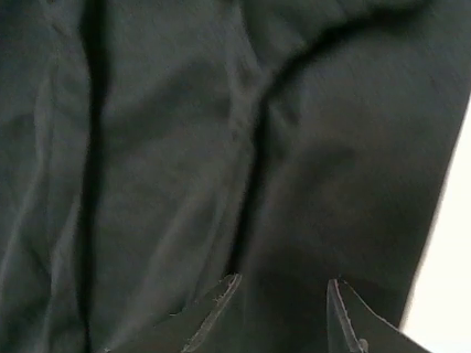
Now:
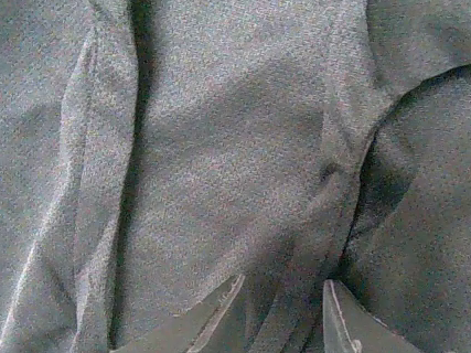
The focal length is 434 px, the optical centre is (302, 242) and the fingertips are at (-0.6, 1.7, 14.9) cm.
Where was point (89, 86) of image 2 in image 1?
[55, 92]
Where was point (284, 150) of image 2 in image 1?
[207, 133]
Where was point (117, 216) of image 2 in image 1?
[82, 199]
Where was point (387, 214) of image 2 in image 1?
[282, 174]
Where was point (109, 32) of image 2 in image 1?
[67, 48]
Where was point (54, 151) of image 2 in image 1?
[31, 149]
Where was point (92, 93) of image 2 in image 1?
[57, 97]
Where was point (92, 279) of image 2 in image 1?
[63, 254]
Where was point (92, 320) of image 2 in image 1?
[63, 290]
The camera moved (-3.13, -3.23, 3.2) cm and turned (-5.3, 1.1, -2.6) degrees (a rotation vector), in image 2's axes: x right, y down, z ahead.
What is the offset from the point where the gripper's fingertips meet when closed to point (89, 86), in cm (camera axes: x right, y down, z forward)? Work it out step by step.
Match in image 1: (55, 92)
Lens distortion: small
Corrected for the turn = (55, 92) rotated by (5.3, -1.1, 2.6) degrees = (42, 31)
Shift in y = 31 − 86 = -55 px
Pixels from centre = 31 − 242 = -211 px
Depth = (focal length × move down − pixels from centre × move ahead) / shift = (434 × (-3.23) − (-211) × 3.2) / (-55) = (-1401.82 − (-675.2)) / (-55) = -726.62 / (-55) = 13.2 cm
Right of the camera = (x − centre x) × depth / focal length = (89 − 302) × 13.2 / 434 = -6.5 cm
Down from the camera = (y − centre y) × depth / focal length = (86 − 242) × 13.2 / 434 = -4.7 cm
Offset = (right, down, depth) − fingertips = (-6.5, -4.7, 13.2) − (-0.6, 1.7, 14.9) = (-5.9, -6.4, -1.7) cm
Is that point where the fingertips would close? no
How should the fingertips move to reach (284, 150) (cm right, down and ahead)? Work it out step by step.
Match in image 1: (207, 133)
Lens distortion: small
Corrected for the turn = (207, 133) rotated by (5.3, -1.1, 2.6) degrees = (202, 84)
Shift in x = 202 − 284 = -82 px
Pixels from centre = 202 − 302 = -100 px
Depth = (focal length × move right − pixels from centre × move ahead) / shift = (434 × (-3.13) − (-100) × 3.2) / (-82) = (-1358.42 − (-320)) / (-82) = -1038.42 / (-82) = 12.7 cm
Right of the camera = (x − centre x) × depth / focal length = (284 − 302) × 12.7 / 434 = -0.5 cm
Down from the camera = (y − centre y) × depth / focal length = (150 − 242) × 12.7 / 434 = -2.7 cm
Offset = (right, down, depth) − fingertips = (-0.5, -2.7, 12.7) − (-0.6, 1.7, 14.9) = (0.1, -4.4, -2.2) cm
Is that point where the fingertips would close? no
